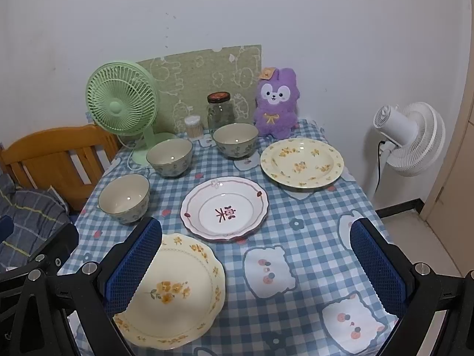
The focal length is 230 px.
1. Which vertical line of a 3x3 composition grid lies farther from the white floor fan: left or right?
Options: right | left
left
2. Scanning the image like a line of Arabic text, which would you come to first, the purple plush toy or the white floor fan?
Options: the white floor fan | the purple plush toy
the white floor fan
